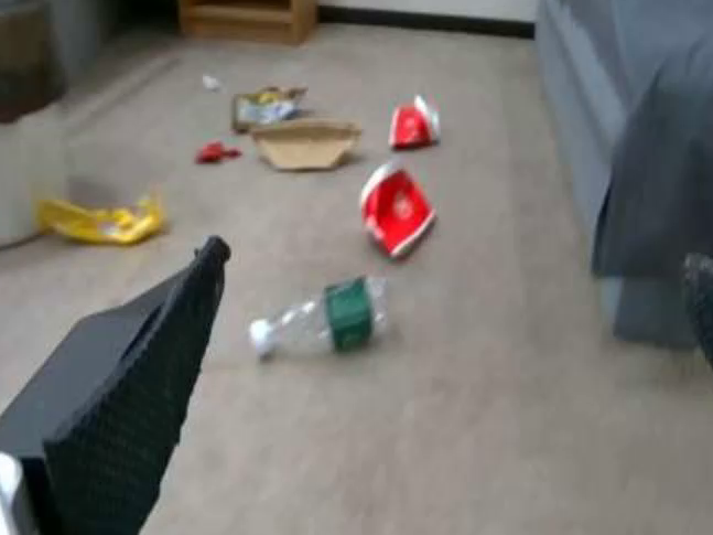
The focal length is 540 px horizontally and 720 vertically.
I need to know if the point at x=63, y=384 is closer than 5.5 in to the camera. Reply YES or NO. YES
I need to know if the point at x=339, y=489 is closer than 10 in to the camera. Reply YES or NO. NO
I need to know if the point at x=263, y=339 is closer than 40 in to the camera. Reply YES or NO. YES
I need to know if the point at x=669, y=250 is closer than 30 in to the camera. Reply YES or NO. YES
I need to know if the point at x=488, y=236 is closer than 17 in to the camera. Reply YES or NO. NO
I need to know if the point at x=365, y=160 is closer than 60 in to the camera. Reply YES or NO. YES
